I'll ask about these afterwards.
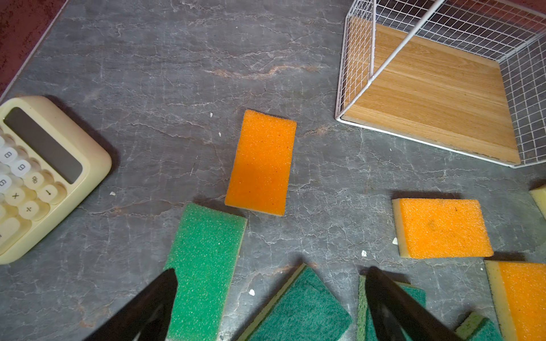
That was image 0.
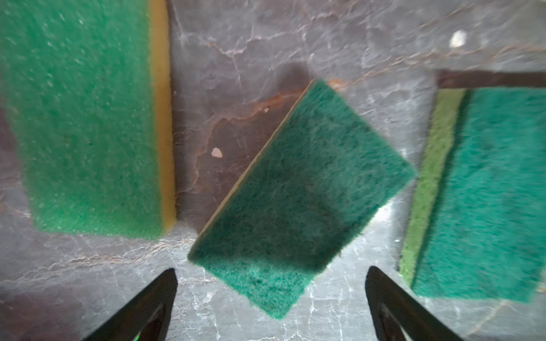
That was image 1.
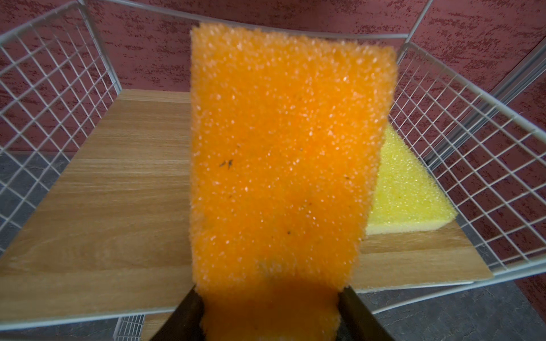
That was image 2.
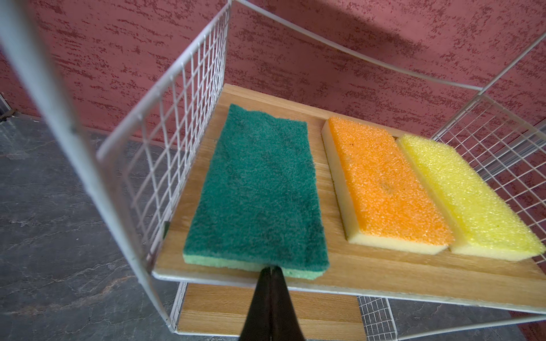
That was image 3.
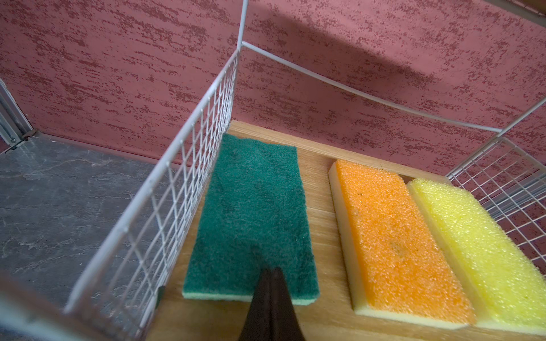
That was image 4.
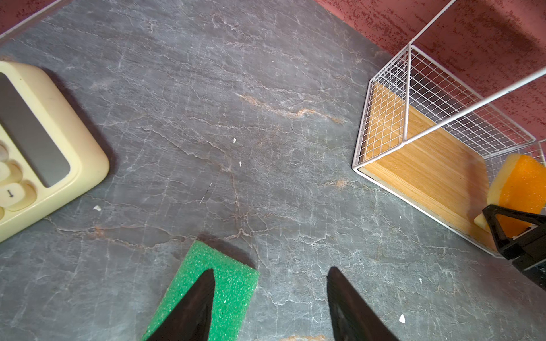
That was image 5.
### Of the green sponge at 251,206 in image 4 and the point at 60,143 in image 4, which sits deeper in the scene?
the point at 60,143 in image 4

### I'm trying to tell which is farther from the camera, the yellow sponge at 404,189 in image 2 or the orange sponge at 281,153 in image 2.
the yellow sponge

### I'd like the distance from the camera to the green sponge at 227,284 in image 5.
0.168m

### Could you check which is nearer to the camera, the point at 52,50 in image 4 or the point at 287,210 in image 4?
the point at 287,210 in image 4

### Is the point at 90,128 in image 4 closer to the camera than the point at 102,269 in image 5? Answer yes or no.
no

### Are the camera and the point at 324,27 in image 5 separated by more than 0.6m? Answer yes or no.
no

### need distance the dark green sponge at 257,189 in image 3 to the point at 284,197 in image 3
0.017m

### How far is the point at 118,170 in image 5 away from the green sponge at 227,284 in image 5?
0.146m

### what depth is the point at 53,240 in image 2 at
0.110m

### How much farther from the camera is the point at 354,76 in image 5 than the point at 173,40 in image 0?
0.078m

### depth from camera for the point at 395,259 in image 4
0.127m

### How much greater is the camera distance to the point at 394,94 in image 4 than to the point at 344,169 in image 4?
0.168m

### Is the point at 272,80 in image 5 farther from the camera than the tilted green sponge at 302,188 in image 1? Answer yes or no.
yes

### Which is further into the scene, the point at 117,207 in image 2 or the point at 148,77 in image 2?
the point at 148,77 in image 2

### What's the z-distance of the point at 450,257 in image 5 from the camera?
0.296m

